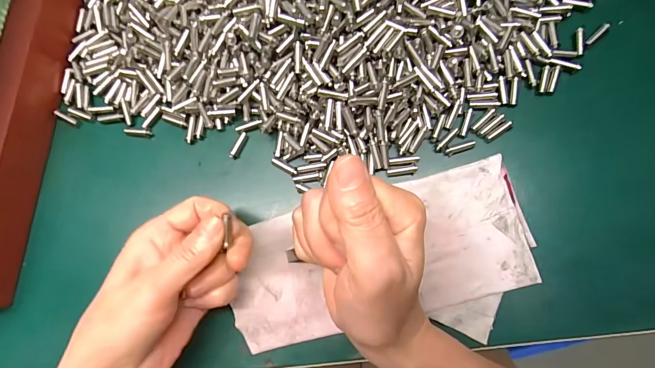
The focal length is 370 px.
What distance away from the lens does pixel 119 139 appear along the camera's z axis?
0.291 metres

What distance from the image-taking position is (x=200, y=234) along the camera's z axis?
20.1 cm

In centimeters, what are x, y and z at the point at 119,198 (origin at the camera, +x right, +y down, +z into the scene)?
(-16.3, 1.1, 29.0)

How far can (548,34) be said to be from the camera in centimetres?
26.9

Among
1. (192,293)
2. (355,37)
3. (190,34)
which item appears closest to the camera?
(192,293)

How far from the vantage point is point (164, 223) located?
215mm

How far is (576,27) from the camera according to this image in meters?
0.267

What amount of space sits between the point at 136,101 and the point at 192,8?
8.3cm

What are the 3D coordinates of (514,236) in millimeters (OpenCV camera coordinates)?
(125, 35, 246)

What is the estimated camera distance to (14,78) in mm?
266

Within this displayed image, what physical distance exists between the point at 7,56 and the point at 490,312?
1.260 feet

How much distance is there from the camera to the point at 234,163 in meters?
0.279

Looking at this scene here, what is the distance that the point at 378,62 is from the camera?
0.246 metres

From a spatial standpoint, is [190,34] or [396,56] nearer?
[396,56]

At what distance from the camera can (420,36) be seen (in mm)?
254

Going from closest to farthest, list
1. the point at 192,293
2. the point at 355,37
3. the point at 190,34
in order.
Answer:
the point at 192,293 → the point at 355,37 → the point at 190,34

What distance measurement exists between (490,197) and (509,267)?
4.8cm

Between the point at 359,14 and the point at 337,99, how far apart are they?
5.6cm

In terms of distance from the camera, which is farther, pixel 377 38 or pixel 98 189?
pixel 98 189

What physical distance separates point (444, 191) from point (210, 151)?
175 mm

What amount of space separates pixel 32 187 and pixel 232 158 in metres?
0.158

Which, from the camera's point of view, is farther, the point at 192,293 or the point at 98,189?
the point at 98,189

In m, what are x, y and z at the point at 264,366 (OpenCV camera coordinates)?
(-0.042, 0.122, 0.246)
